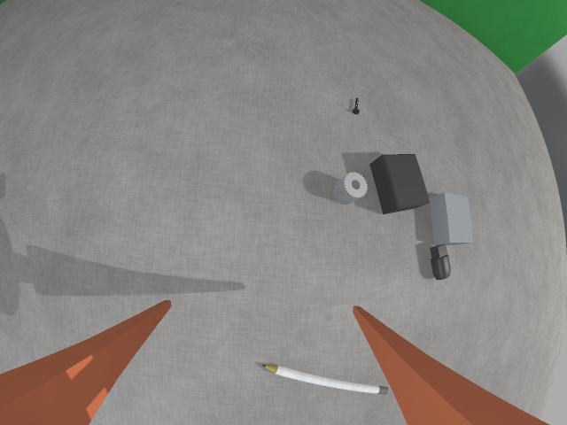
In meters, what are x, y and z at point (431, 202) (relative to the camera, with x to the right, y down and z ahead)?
(0.154, -0.011, 0.218)

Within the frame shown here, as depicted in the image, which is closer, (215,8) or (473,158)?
(215,8)

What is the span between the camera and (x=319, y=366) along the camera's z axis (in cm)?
16.3

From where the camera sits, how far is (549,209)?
329 mm

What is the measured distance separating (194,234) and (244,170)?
0.205 ft

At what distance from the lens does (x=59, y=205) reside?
14.4cm

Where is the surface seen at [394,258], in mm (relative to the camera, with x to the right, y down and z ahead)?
(99, 41, 197)

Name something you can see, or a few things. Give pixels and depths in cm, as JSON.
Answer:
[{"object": "plug", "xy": [440, 262], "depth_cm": 19.1}, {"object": "pen", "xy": [325, 380], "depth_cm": 15.5}, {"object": "block", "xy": [399, 182], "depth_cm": 18.6}, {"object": "gear", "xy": [346, 190], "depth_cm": 17.8}, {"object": "bolt", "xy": [356, 105], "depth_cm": 22.0}]

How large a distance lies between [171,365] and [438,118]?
0.394 meters

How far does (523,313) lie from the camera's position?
235 millimetres

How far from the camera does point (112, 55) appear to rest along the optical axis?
18.3cm

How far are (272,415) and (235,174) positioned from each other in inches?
7.80

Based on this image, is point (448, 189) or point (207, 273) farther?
point (448, 189)

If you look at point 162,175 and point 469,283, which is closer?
point 162,175

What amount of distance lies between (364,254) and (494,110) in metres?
0.457

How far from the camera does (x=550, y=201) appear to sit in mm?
340

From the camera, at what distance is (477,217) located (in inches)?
9.34

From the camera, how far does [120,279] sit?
147 millimetres
